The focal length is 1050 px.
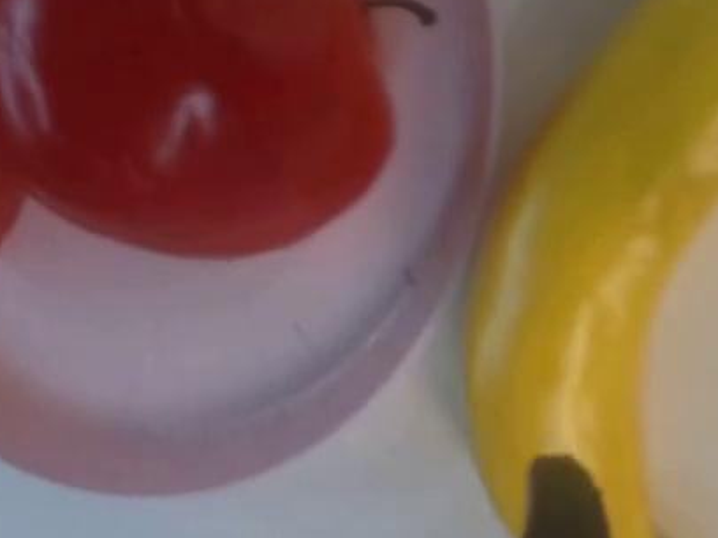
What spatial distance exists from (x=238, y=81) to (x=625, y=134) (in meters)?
0.066

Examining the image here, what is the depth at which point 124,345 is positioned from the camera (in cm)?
25.9

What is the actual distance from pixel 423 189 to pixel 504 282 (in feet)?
0.125

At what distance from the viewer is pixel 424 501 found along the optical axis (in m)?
0.235

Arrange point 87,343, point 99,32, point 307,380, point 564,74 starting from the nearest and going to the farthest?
point 99,32 < point 564,74 < point 307,380 < point 87,343

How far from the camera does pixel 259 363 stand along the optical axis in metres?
0.246

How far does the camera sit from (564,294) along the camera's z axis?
0.622 feet

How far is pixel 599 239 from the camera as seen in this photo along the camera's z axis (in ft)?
0.604

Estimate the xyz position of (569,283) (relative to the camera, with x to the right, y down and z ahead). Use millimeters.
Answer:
(38, 3, 189)

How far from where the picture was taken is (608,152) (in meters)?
0.181

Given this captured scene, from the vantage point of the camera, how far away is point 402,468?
9.30 inches

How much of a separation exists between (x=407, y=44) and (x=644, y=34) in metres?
0.063

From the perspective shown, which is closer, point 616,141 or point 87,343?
point 616,141

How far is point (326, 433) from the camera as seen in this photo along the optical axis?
9.39 inches

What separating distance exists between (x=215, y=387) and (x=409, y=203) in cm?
6.5

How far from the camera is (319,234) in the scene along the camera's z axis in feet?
0.788

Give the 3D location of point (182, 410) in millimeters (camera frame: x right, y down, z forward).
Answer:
(-42, 34, 253)

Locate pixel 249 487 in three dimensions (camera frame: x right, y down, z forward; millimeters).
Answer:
(-26, 52, 250)

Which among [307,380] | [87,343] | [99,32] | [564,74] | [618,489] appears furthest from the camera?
[87,343]

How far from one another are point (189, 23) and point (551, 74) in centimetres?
8.1

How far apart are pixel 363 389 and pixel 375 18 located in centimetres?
8.1
